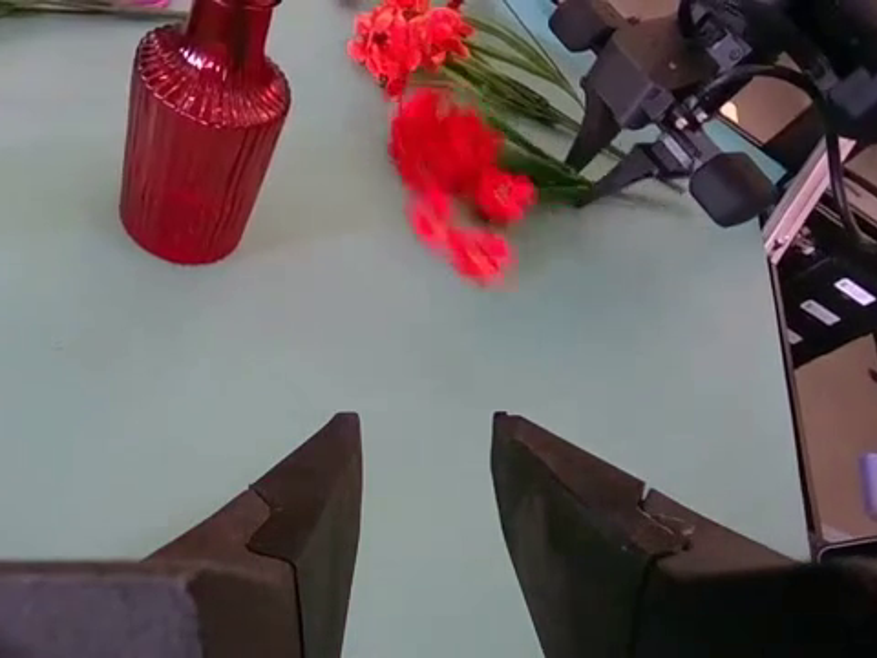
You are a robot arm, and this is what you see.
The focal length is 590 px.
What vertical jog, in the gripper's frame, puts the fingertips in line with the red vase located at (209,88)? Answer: up: 66 mm
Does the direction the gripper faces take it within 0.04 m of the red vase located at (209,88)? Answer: nope
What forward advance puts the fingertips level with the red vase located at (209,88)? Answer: 133 mm
